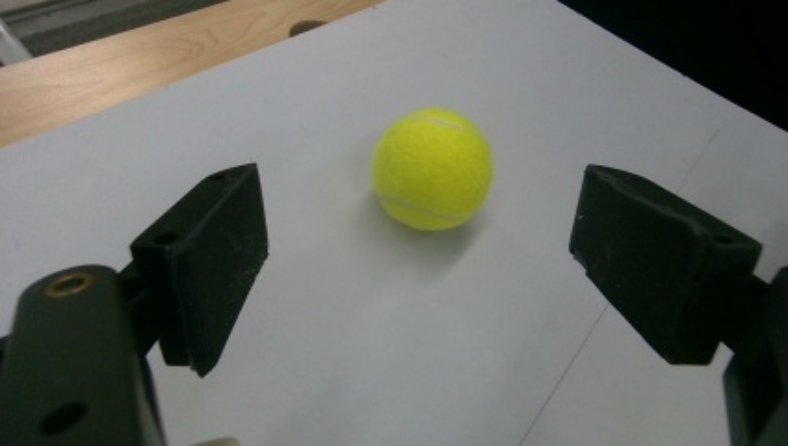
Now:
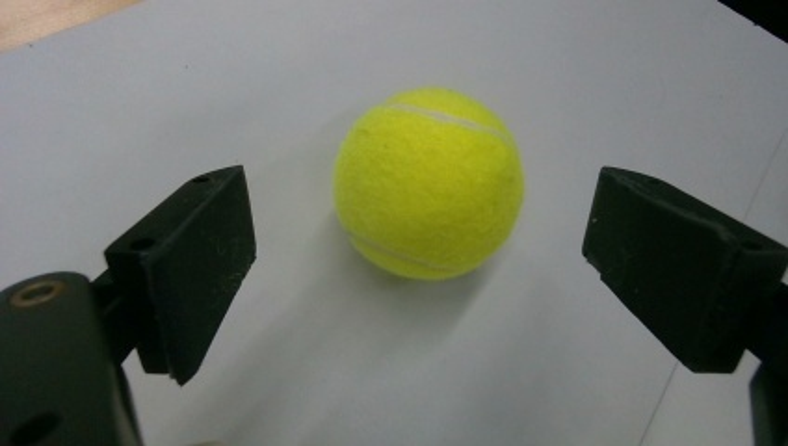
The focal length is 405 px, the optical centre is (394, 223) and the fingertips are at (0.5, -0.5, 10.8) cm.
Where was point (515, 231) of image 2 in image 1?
[489, 197]
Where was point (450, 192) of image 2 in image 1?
[445, 163]
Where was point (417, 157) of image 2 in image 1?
[426, 143]
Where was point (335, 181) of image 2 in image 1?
[374, 164]
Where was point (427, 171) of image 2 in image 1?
[431, 151]
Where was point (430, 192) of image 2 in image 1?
[433, 163]
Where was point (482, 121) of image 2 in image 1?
[465, 125]
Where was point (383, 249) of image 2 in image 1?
[404, 203]
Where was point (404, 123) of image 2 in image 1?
[418, 125]
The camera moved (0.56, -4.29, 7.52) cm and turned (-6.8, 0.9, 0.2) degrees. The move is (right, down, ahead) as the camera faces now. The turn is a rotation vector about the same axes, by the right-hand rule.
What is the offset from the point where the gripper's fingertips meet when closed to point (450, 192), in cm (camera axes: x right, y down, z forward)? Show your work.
Same point in image 1: (445, 163)
Lens distortion: small
With the camera's turn undone = (445, 163) rotated by (6.8, -0.9, -0.2) degrees = (439, 113)
Shift in y = 113 - 192 = -79 px
Pixels from centre = 113 - 223 = -110 px
Depth = (focal length * move down - pixels from centre * move ahead) / shift = (405 * (-4.29) - (-110) * 7.52) / (-79) = (-1737.45 - (-827.2)) / (-79) = -910.25 / (-79) = 11.5 cm
Right of the camera = (x - centre x) * depth / focal length = (450 - 394) * 11.5 / 405 = 1.6 cm
Down from the camera = (y - centre y) * depth / focal length = (192 - 223) * 11.5 / 405 = -0.9 cm
From the fingertips = (right, down, depth) - fingertips = (1.6, -0.9, 11.5) - (0.5, -0.5, 10.8) = (1.1, -0.4, 0.7) cm
Between the fingers? maybe
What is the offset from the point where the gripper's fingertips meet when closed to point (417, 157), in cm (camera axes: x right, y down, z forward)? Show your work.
Same point in image 1: (426, 143)
Lens distortion: small
With the camera's turn undone = (426, 143) rotated by (6.8, -0.9, -0.2) degrees = (420, 92)
Shift in y = 92 - 157 = -65 px
Pixels from centre = 92 - 223 = -131 px
Depth = (focal length * move down - pixels from centre * move ahead) / shift = (405 * (-4.29) - (-131) * 7.52) / (-65) = (-1737.45 - (-985.12)) / (-65) = -752.33 / (-65) = 11.6 cm
Right of the camera = (x - centre x) * depth / focal length = (417 - 394) * 11.6 / 405 = 0.7 cm
Down from the camera = (y - centre y) * depth / focal length = (157 - 223) * 11.6 / 405 = -1.9 cm
From the fingertips = (right, down, depth) - fingertips = (0.7, -1.9, 11.6) - (0.5, -0.5, 10.8) = (0.2, -1.4, 0.8) cm
Between the fingers? maybe
